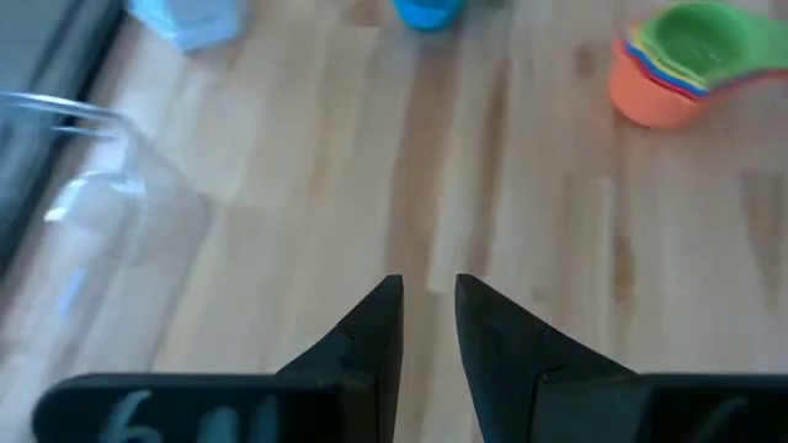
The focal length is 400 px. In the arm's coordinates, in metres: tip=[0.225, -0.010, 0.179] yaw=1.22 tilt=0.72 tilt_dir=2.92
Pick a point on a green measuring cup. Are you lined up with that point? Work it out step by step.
Green measuring cup: pixel (715, 42)
Going straight down, the gripper lands at: (441, 346)
Error right in the image ≈ 0.206 m
Error up in the image ≈ 0.204 m
Image right, in the arm's axes = (cos(yaw), sin(yaw)) = (cos(1.22), sin(1.22)) = (0.344, 0.939)
Image up, in the arm's axes = (-sin(yaw), cos(yaw)) = (-0.939, 0.344)
Move = error right × image right + error up × image up = 0.206 × (0.344, 0.939) + 0.204 × (-0.939, 0.344) = (-0.121, 0.264) m
Target = tip + move = (0.225, -0.010) + (-0.121, 0.264) = (0.104, 0.254) m
Length of the move = √((-0.121)² + 0.264²) = 0.290 m
Lined up (within 0.02 m)? 0.290 ≥ 0.02, so no
